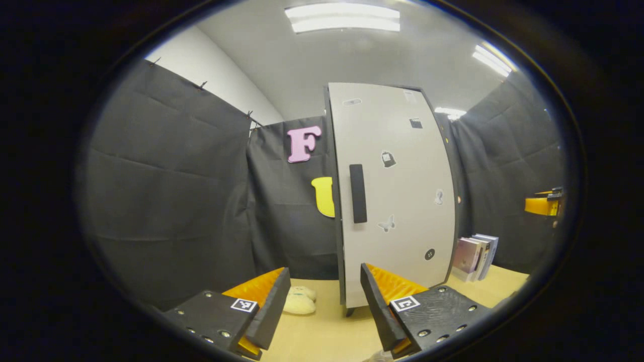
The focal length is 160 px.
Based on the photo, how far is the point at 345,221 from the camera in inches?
16.99

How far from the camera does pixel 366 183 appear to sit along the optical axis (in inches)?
17.53

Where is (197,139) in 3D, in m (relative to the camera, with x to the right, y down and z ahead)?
(-0.771, -0.313, 0.752)

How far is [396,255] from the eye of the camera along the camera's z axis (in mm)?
403

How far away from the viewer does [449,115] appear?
1.092m

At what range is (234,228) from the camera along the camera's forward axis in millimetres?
939

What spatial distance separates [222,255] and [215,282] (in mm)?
216

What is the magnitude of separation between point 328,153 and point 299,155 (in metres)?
0.242

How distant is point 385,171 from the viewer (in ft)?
1.462

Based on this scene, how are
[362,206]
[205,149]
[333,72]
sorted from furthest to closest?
[333,72]
[205,149]
[362,206]

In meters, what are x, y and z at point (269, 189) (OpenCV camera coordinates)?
(-0.390, 0.057, 1.158)

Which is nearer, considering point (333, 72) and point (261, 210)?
point (261, 210)

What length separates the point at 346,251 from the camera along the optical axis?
0.419 meters

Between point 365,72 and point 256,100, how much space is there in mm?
1806

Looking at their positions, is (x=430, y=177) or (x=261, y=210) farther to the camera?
(x=261, y=210)

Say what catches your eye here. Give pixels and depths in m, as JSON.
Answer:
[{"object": "black handle", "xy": [357, 193], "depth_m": 0.429}, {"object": "shut white sticker-dotted cabinet door", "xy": [397, 191], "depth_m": 0.435}]

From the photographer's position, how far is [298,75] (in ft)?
6.617

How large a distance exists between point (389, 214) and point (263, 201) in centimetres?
94.1
